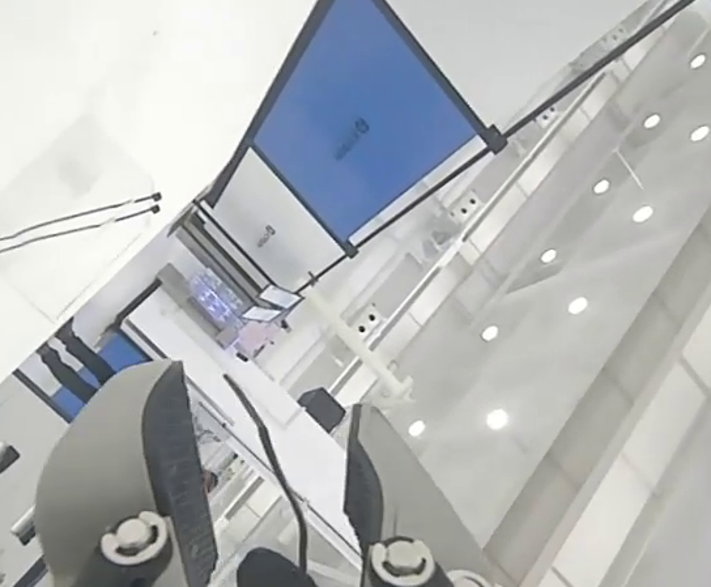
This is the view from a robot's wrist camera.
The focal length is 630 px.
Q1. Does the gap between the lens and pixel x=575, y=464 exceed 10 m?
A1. No

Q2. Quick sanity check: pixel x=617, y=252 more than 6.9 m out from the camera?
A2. No

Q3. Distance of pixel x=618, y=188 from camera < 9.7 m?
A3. Yes

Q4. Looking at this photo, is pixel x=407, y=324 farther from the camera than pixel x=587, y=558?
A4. Yes

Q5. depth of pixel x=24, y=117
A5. 0.26 m

